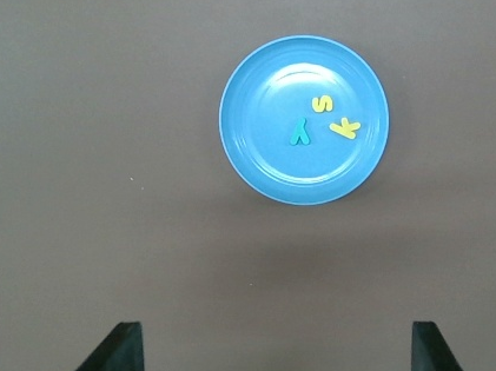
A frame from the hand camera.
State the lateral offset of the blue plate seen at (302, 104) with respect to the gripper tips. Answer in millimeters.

3 mm to the right

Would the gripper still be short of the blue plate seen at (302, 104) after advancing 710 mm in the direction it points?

no

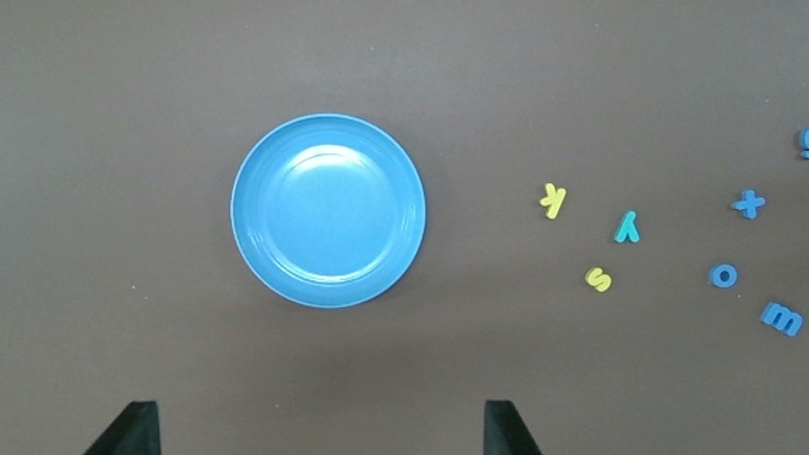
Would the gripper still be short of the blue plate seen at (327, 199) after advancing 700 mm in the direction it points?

no

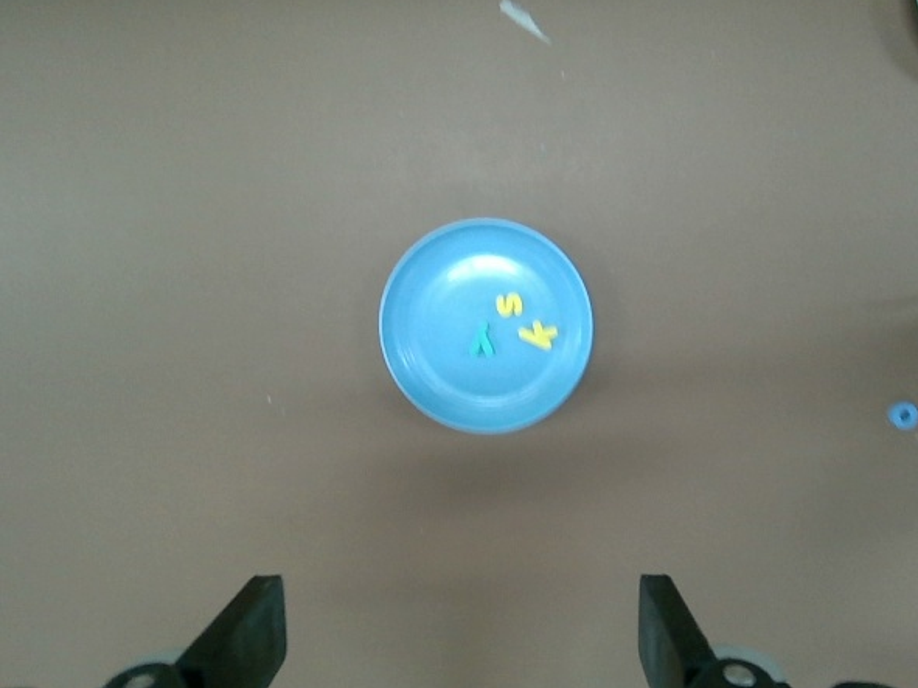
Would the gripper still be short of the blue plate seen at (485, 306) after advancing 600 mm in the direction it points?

no

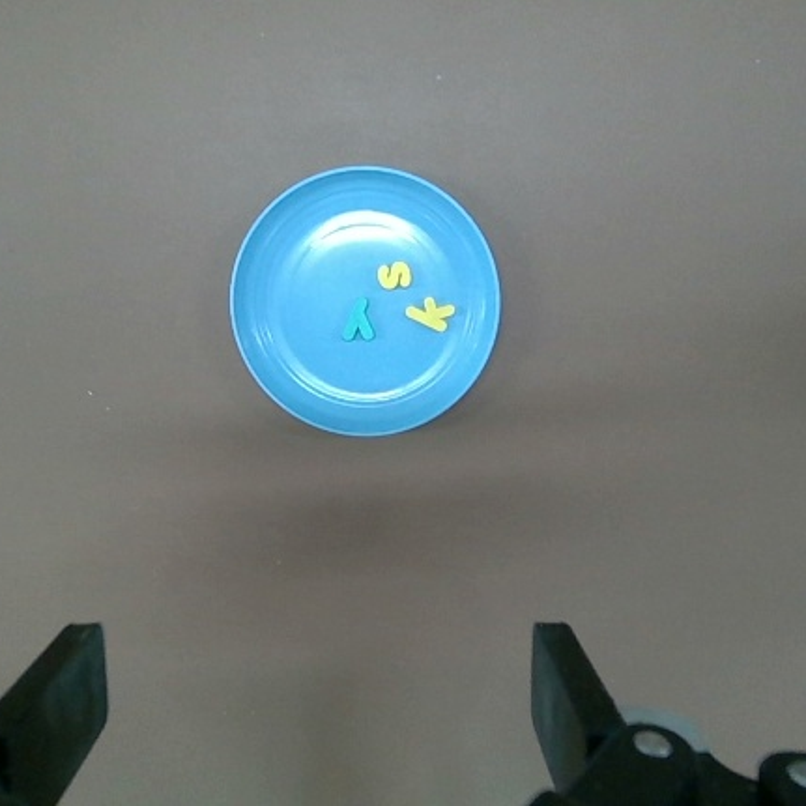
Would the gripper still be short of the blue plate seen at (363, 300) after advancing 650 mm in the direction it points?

no

